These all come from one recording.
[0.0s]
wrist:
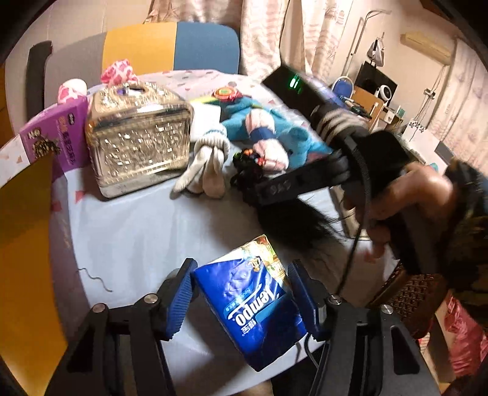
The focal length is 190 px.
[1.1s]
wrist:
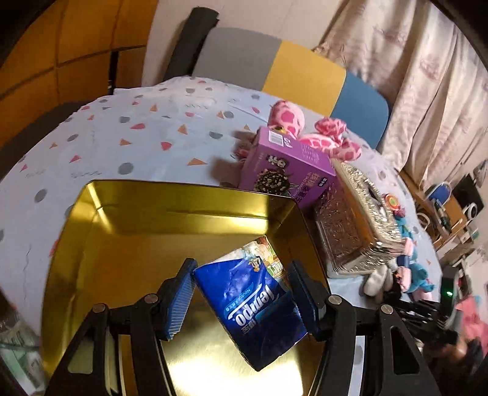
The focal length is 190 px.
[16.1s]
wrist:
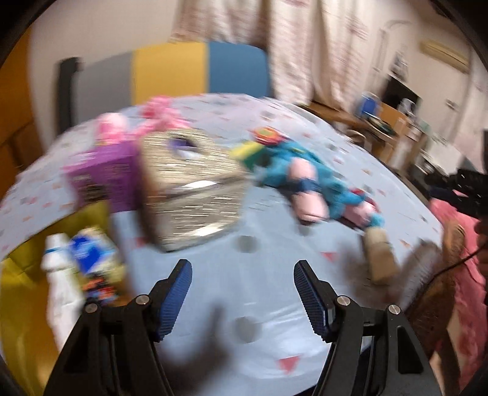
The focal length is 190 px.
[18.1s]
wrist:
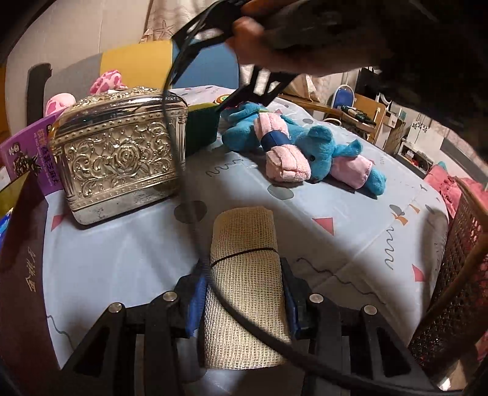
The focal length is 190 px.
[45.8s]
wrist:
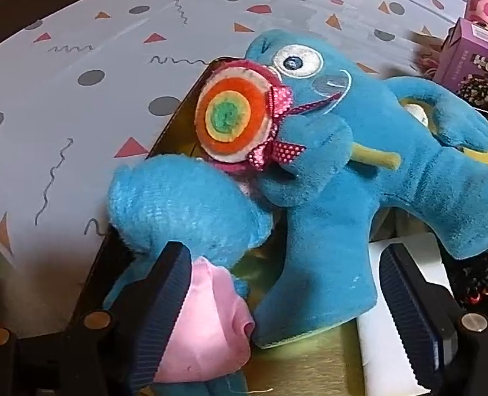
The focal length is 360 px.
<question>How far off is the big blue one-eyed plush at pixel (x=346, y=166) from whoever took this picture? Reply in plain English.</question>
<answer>The camera's distance to the big blue one-eyed plush at pixel (x=346, y=166) comes out to 177 mm.</answer>
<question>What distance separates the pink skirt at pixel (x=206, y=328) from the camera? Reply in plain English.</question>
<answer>The range from the camera to the pink skirt at pixel (x=206, y=328) is 162 mm.</answer>
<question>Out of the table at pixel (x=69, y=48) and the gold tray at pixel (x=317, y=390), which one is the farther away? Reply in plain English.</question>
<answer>For the table at pixel (x=69, y=48) versus the gold tray at pixel (x=317, y=390), the deeper object is the table.</answer>
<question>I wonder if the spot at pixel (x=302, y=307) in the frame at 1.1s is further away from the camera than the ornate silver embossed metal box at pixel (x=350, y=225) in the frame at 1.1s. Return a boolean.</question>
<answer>False</answer>
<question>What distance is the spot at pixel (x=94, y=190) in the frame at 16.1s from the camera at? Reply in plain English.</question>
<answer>The spot at pixel (x=94, y=190) in the frame at 16.1s sits 219 mm from the camera.</answer>
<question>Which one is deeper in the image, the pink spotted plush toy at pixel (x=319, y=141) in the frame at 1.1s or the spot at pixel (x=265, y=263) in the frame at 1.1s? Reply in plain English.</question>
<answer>Checking the spot at pixel (x=265, y=263) in the frame at 1.1s against the pink spotted plush toy at pixel (x=319, y=141) in the frame at 1.1s, the farther from the camera turns out to be the pink spotted plush toy at pixel (x=319, y=141) in the frame at 1.1s.</answer>
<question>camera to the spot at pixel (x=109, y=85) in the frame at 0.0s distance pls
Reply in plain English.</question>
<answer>The camera's distance to the spot at pixel (x=109, y=85) in the frame at 0.0s comes out to 201 mm.</answer>
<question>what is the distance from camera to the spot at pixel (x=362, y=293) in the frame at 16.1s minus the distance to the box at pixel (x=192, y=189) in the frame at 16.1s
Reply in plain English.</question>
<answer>Taking the box at pixel (x=192, y=189) in the frame at 16.1s as the reference, the spot at pixel (x=362, y=293) in the frame at 16.1s is farther away by 31 mm.</answer>
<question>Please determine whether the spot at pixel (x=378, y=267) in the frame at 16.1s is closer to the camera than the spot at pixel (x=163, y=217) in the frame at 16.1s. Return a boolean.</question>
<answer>False</answer>
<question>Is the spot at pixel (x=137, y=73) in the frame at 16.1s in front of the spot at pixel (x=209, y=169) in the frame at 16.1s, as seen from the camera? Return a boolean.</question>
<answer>False</answer>
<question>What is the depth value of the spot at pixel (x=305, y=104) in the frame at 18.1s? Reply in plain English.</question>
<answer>The spot at pixel (x=305, y=104) in the frame at 18.1s appears at a camera distance of 876 mm.</answer>
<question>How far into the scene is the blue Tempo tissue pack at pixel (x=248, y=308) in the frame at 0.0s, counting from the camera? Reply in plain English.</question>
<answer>The photo places the blue Tempo tissue pack at pixel (x=248, y=308) in the frame at 0.0s at a depth of 91 mm.</answer>
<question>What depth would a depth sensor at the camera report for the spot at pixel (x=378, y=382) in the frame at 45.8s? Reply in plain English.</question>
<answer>Seen from the camera, the spot at pixel (x=378, y=382) in the frame at 45.8s lies at a depth of 161 mm.</answer>
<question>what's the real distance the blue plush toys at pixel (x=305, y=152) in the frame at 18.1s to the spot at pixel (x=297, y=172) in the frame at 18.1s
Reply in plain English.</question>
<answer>Straight-line distance, the blue plush toys at pixel (x=305, y=152) in the frame at 18.1s to the spot at pixel (x=297, y=172) in the frame at 18.1s: 39 mm.</answer>
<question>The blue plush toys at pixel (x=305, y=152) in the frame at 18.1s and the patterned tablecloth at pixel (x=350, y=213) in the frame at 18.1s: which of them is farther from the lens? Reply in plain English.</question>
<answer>Of the blue plush toys at pixel (x=305, y=152) in the frame at 18.1s and the patterned tablecloth at pixel (x=350, y=213) in the frame at 18.1s, the one sitting further away is the blue plush toys.</answer>
